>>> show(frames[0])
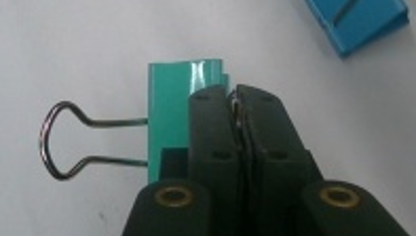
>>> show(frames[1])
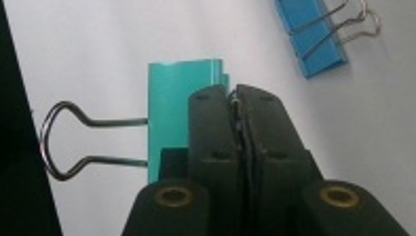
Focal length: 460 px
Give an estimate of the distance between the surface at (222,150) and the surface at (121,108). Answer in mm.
223
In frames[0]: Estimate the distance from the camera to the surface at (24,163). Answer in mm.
162
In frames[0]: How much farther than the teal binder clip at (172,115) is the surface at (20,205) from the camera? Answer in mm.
40
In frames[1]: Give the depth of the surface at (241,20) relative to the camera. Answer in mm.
296
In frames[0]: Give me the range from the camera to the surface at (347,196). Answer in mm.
75
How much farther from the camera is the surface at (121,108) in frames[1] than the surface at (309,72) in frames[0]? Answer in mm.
133
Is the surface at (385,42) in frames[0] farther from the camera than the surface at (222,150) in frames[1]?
Yes
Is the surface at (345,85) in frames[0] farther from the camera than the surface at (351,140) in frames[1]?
No
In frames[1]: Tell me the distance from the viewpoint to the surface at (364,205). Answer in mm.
72
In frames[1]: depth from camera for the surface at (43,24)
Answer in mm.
314
